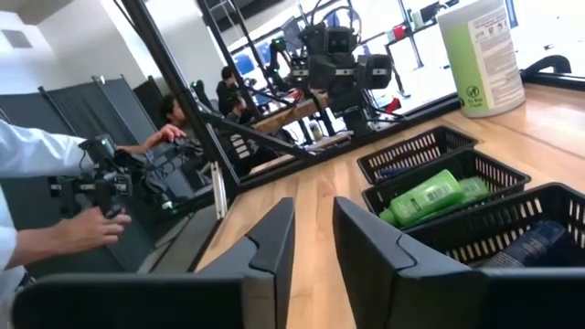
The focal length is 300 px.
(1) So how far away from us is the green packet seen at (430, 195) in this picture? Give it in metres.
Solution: About 0.347 m.
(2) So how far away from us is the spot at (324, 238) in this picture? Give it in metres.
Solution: About 0.449 m.
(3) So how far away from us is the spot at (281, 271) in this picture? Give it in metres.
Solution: About 0.069 m.
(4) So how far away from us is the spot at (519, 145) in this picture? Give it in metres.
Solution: About 0.447 m.
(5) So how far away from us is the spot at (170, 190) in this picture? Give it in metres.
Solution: About 0.844 m.
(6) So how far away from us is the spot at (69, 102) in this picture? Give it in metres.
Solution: About 2.220 m.
